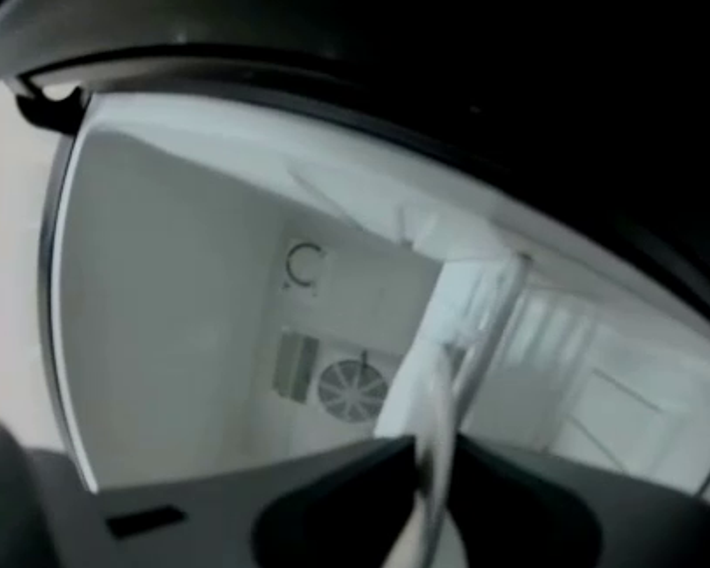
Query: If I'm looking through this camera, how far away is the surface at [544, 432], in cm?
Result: It's roughly 23 cm from the lens.
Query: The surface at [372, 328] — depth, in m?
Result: Maybe 0.28 m.
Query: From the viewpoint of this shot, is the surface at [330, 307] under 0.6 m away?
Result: Yes
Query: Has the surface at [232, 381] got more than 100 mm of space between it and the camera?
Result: Yes
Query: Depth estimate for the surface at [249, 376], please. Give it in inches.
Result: It's 12 in away.
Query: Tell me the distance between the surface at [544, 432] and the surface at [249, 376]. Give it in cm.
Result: Somewhere around 37 cm.
